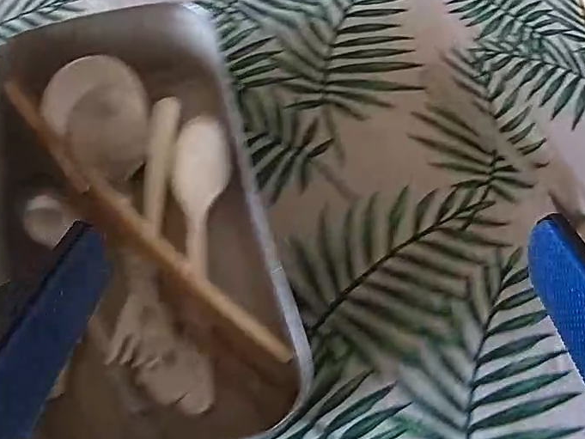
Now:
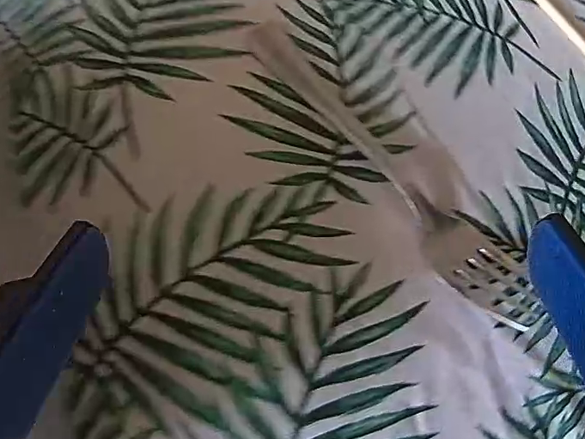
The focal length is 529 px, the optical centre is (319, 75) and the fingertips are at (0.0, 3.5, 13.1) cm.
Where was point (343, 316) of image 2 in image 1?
[506, 283]
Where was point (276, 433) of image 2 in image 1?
[461, 371]
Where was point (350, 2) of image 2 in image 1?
[492, 54]
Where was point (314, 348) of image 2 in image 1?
[487, 307]
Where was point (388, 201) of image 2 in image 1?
[532, 202]
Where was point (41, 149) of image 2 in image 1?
[259, 153]
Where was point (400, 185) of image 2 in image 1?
[541, 191]
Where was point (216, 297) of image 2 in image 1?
[414, 269]
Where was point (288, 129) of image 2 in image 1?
[457, 147]
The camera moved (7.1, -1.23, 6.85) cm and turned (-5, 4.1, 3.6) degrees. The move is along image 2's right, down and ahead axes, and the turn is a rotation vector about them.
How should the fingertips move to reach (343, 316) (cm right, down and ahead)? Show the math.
Same point in image 1: (506, 283)
Lens distortion: too large to triangulate
Depth ≈ 17.9 cm
Right of the camera ≈ 0.9 cm
Down from the camera ≈ 8.8 cm
From the fingertips = (right, down, depth) - fingertips = (0.9, 8.8, 17.9) - (0.0, 3.5, 13.1) = (0.9, 5.3, 4.8) cm
If I closed now, would that point be between the fingertips? no
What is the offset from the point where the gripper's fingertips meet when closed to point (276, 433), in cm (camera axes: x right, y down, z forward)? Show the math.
Same point in image 1: (461, 371)
Lens distortion: too large to triangulate
Depth ≈ 15.1 cm
Right of the camera ≈ -1.5 cm
Down from the camera ≈ 12.3 cm
From the fingertips = (right, down, depth) - fingertips = (-1.5, 12.3, 15.1) - (0.0, 3.5, 13.1) = (-1.5, 8.8, 2.0) cm
If I closed now, would that point be between the fingertips? no
